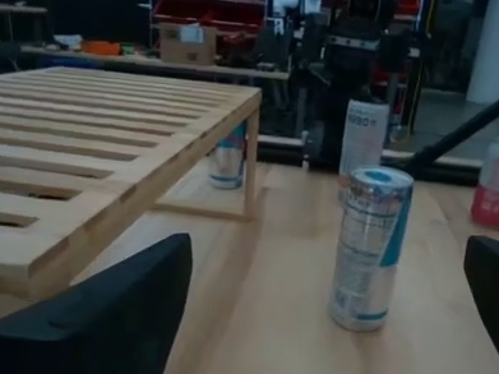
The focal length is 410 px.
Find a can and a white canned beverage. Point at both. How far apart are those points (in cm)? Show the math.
Can: at (379, 188), depth ≈ 31.3 cm
White canned beverage: at (368, 114), depth ≈ 54.4 cm
Offset in the image plane ≈ 10.1 cm
Depth offset = 54.4 - 31.3 = 23.1 cm
Straight-line distance = √(offset in the image plane² + depth offset²) = √(10.1² + 23.1²) = 25.2 cm
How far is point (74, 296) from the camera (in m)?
0.068
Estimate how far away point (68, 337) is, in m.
0.056
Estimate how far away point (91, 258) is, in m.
0.155
